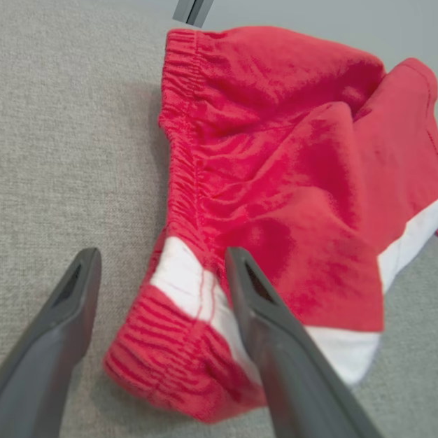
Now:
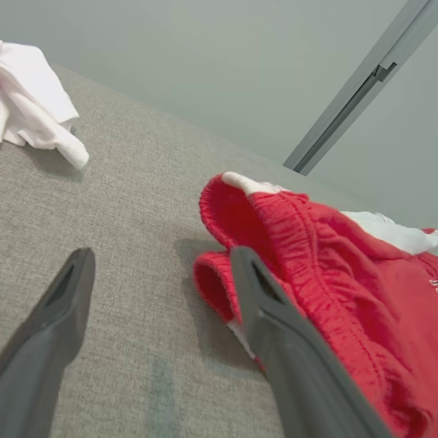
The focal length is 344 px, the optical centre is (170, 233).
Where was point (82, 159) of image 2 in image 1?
out of view
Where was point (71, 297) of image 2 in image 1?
on the gripper
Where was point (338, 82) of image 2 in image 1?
out of view
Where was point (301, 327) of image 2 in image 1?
on the gripper
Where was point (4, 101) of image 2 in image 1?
out of view
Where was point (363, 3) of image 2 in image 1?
out of view
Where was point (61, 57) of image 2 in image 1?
out of view
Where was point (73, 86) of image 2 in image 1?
out of view
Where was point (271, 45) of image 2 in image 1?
out of view
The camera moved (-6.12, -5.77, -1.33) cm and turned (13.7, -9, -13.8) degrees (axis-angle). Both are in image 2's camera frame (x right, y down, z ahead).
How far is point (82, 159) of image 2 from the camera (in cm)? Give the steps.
Match in image 1: out of view, so can't triangulate
Estimated depth ~ 19.1 cm
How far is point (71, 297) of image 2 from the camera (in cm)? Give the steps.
Match in image 1: it moves with the camera, so can't triangulate
Estimated depth ~ 8.3 cm
